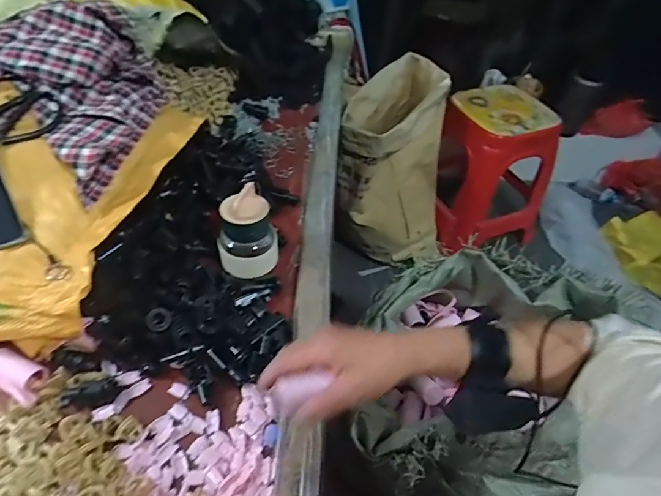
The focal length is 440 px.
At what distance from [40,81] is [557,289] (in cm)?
78.9

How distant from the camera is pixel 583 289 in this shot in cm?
65.7

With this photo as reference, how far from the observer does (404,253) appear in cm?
143.5

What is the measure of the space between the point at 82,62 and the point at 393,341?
0.559 metres

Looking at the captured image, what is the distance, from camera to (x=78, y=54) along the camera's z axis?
1.929 feet

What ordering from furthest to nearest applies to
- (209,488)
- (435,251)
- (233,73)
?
(435,251) > (233,73) > (209,488)

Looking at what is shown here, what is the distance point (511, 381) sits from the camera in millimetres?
375

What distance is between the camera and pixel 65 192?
0.524 m

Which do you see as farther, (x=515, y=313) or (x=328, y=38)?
(x=328, y=38)

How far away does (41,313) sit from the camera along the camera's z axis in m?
0.451

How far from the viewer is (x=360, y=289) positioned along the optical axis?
143.2 cm

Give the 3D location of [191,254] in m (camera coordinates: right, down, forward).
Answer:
(-0.199, 0.009, 0.617)

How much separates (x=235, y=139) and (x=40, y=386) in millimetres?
502

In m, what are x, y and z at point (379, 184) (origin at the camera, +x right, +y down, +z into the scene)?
(0.139, -0.180, 1.242)

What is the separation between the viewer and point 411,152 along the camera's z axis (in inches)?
49.14

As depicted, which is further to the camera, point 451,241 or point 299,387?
point 451,241

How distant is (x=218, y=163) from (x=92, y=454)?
432 millimetres

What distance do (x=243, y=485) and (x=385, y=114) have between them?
1.157 meters

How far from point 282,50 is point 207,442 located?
852 millimetres

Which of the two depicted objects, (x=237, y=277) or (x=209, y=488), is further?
(x=237, y=277)

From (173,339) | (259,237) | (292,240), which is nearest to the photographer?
(173,339)

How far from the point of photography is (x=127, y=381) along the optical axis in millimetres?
498

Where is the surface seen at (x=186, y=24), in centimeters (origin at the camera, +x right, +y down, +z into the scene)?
(-27.1, -42.0, 81.1)
